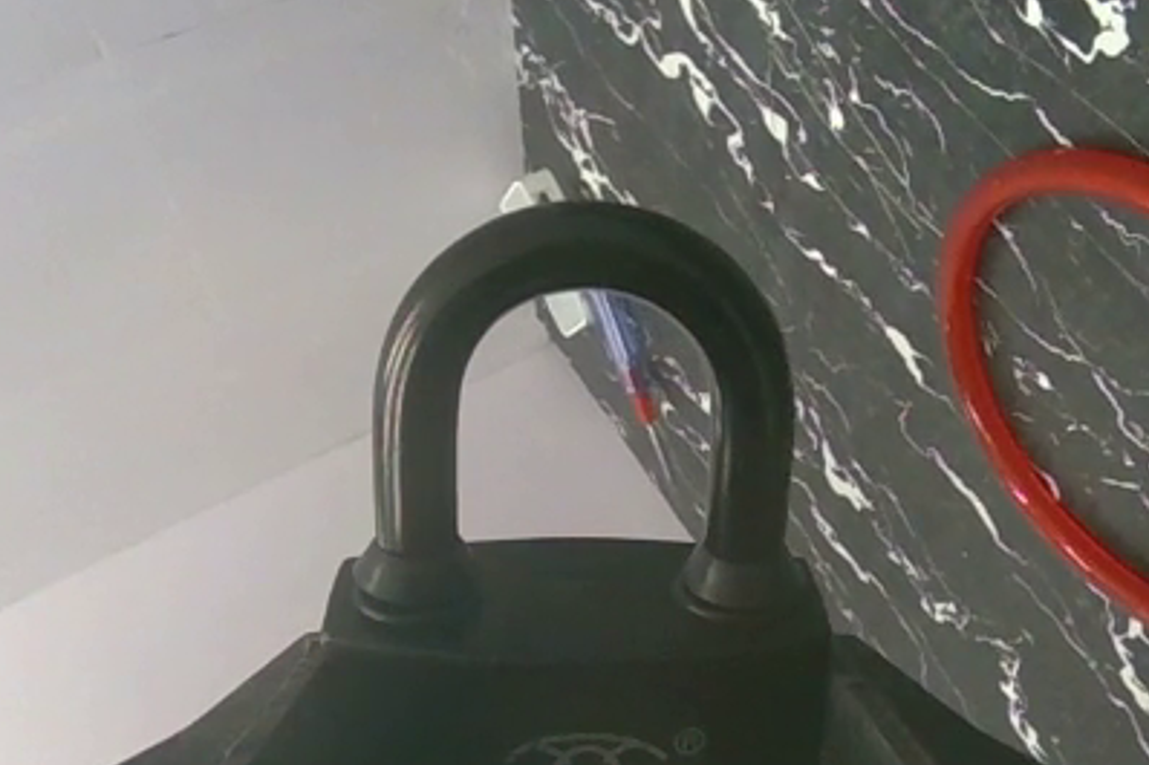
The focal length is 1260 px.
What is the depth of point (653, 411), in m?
0.833
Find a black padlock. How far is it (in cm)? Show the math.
Position in the image: (578, 691)
Edges: (330, 604), (821, 604)
Span in the image = 821 - 330 = 491 px
Physical span ≈ 5.4 cm
Depth = focal length · physical span / span in the image = 1260 · 5.4 / 491 = 13.9 cm
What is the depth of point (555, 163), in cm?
79.8
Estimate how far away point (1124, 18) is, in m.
0.335
